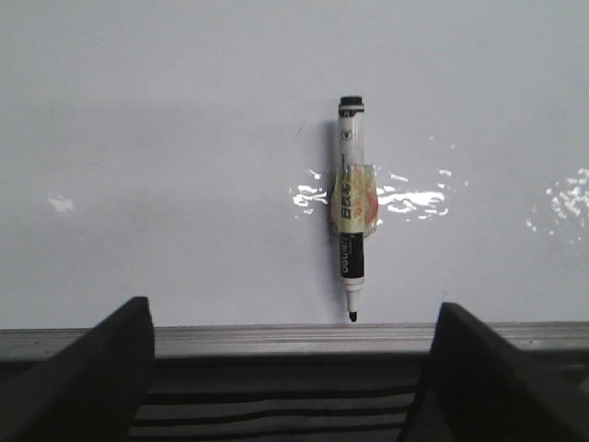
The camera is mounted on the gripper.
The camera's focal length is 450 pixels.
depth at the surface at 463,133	11.4 inches
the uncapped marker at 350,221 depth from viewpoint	10.4 inches
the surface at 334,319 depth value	11.7 inches
